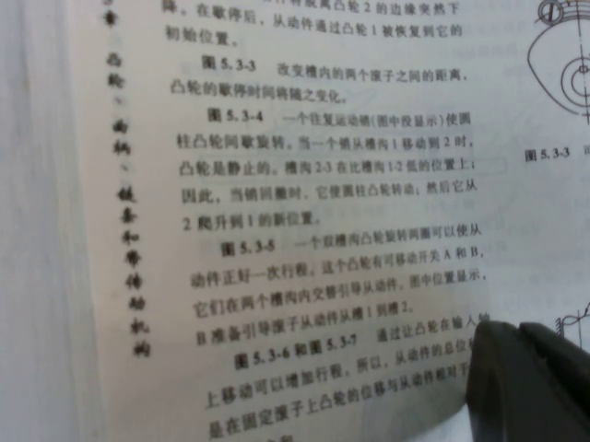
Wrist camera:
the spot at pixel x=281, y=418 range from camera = 11.0 centimeters.
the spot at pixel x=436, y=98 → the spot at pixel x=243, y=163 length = 4.9 centimeters.
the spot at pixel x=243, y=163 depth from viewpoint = 11.7 centimeters.
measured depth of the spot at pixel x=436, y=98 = 13.0 centimeters.
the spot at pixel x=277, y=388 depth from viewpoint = 11.0 centimeters.
